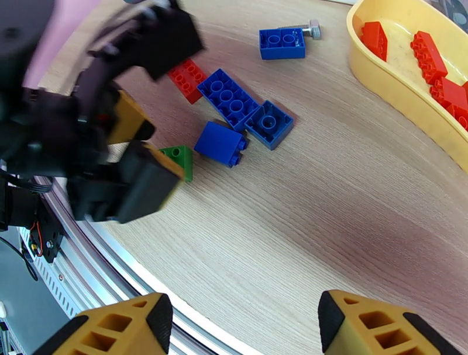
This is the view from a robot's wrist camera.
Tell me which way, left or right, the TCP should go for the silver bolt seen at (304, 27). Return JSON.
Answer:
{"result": "right"}
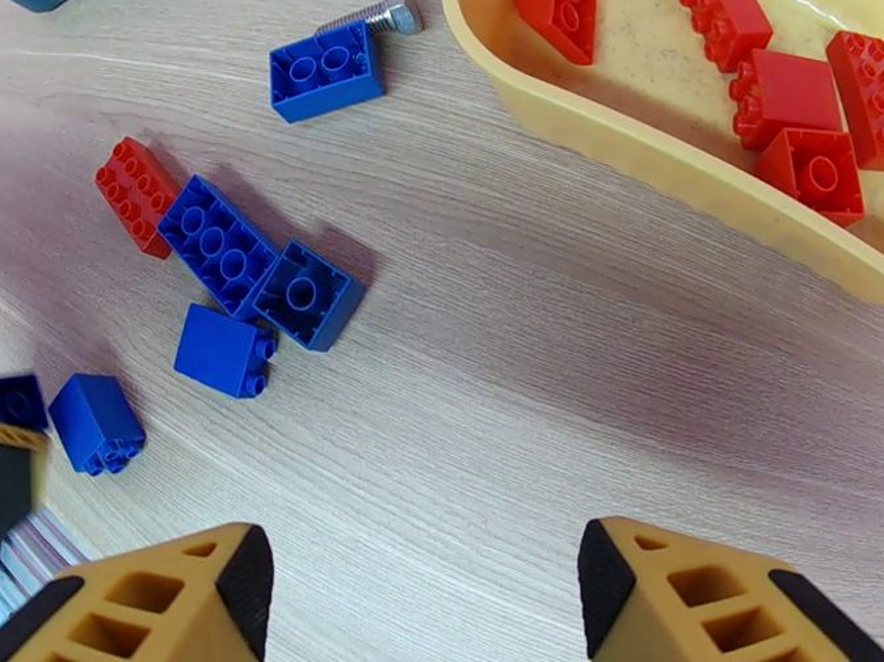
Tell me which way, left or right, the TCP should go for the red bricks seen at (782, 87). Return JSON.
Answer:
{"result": "right"}
